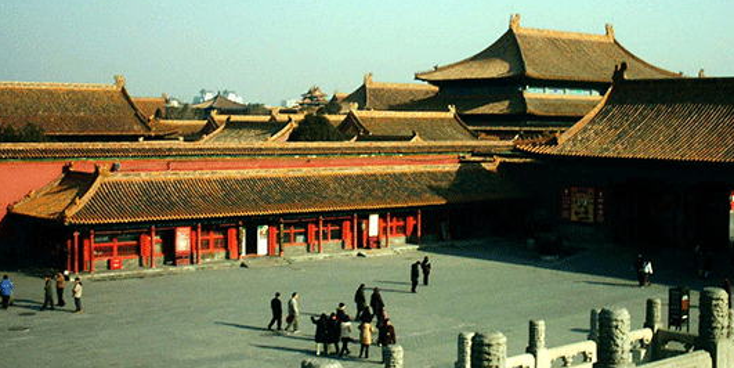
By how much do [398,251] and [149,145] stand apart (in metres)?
11.6

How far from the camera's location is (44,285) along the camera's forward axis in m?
32.4

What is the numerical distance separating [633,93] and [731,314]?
32260mm

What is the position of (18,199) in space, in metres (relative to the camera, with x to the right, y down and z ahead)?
(-13.81, 0.64, 40.00)

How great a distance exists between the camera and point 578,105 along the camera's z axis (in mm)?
63532

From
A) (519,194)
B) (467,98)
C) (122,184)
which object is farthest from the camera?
(467,98)

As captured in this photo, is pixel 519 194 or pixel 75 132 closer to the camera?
pixel 519 194

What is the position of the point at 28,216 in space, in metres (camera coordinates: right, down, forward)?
(-12.68, 1.22, 37.74)

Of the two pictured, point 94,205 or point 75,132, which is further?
point 75,132

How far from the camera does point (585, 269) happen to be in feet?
126

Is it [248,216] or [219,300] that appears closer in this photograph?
[219,300]

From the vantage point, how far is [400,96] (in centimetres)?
7967

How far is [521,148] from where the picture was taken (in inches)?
1804

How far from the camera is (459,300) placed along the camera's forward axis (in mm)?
31226

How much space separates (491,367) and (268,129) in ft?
159

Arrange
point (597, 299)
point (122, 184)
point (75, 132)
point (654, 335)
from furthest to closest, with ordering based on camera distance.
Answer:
point (75, 132), point (122, 184), point (597, 299), point (654, 335)

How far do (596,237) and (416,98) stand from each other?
122 ft

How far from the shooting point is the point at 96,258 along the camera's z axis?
36394 millimetres

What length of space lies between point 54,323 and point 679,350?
1784cm

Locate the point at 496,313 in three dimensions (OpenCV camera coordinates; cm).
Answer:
(385, 383, 2912)

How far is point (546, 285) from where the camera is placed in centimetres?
3428

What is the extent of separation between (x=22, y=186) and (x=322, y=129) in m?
21.8

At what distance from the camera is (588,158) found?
4306 cm
